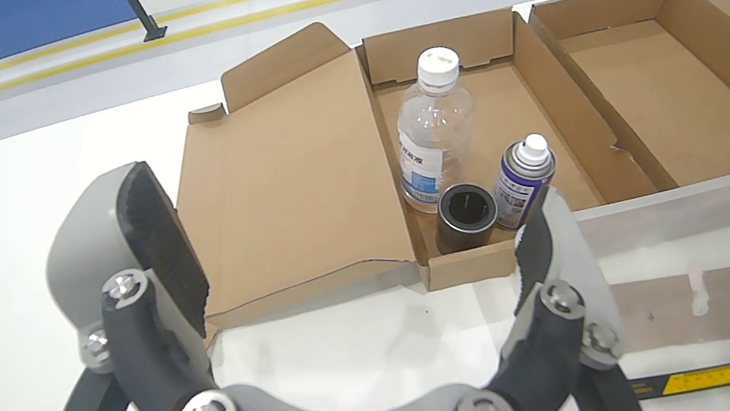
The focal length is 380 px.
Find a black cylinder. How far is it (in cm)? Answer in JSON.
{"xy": [466, 215], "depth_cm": 34.4}
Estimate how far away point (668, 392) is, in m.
0.274
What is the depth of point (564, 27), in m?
0.523
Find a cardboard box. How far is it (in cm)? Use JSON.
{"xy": [473, 266], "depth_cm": 32.7}
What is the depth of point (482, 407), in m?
0.062
